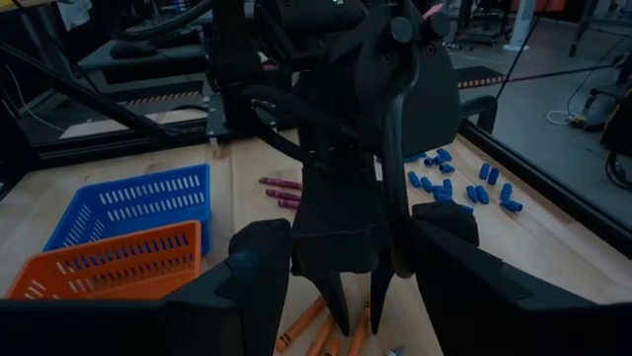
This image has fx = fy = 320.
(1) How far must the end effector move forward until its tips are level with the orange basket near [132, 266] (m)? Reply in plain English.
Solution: Along the tool axis, the orange basket near [132, 266] sits beyond the tool tip by 0.171 m.
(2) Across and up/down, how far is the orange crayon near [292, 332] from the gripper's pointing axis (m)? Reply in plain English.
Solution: To center the orange crayon near [292, 332] on the tool axis, the gripper moves 0.034 m to the left and 0.166 m down.
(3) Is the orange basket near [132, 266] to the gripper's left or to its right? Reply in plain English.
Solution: With the gripper as reference, the orange basket near [132, 266] sits to the left.
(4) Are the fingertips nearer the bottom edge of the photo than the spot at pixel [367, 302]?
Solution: No.
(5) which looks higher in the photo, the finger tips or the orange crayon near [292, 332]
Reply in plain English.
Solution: In the photo, the finger tips appear higher than the orange crayon near [292, 332].
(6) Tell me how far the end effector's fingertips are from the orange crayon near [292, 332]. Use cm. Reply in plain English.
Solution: The separation between the fingertips and the orange crayon near [292, 332] measures 20.5 cm.
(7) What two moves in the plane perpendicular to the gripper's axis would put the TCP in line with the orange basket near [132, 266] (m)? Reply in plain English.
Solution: In the gripper's frame, pointing the fingers straight at the orange basket near [132, 266] calls for a shift of 0.199 m to the left and 0.138 m down.
